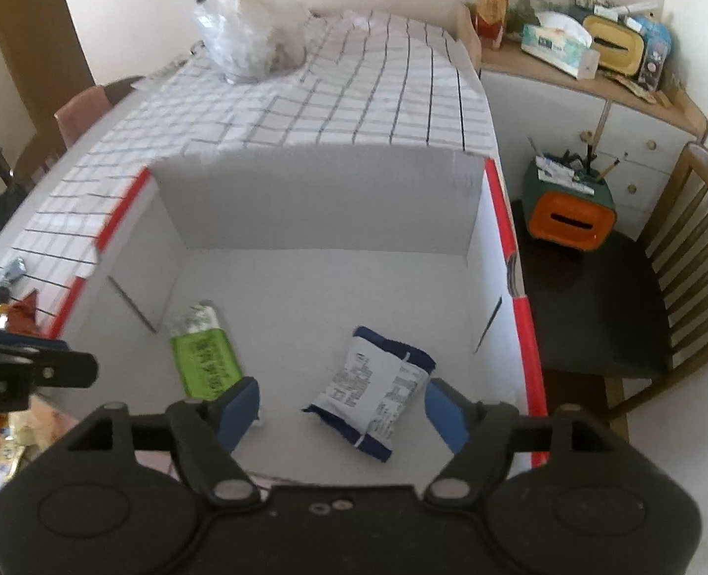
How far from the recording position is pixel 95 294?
215 mm

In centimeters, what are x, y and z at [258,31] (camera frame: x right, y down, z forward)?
(-16.7, -46.1, 52.8)

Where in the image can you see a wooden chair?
(688, 269)

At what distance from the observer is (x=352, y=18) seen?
29.16 inches

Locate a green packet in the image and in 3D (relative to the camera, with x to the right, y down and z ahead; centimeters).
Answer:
(204, 357), at (-11.0, 5.2, 25.3)

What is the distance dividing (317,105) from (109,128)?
447 mm

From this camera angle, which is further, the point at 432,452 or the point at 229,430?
the point at 432,452

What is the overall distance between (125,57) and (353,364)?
1.337m

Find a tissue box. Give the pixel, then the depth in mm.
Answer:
(559, 47), 553 mm

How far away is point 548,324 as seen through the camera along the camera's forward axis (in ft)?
2.043

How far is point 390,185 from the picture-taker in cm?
27.4

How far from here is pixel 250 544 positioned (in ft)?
0.138

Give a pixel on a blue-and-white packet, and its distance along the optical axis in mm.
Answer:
(372,392), 237 mm

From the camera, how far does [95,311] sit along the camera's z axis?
21.5cm

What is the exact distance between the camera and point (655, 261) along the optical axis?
0.703 metres

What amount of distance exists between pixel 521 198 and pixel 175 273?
29.19 inches

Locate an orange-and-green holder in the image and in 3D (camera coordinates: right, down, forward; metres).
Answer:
[569, 209], at (0.424, -0.155, 0.623)

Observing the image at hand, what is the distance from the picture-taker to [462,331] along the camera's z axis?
0.914 ft

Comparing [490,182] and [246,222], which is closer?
[490,182]

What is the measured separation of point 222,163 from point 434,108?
369 millimetres

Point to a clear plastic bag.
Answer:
(253,37)

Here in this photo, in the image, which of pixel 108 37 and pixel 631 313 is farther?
pixel 108 37

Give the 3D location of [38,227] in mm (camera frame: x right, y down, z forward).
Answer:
(-493, -100, 412)
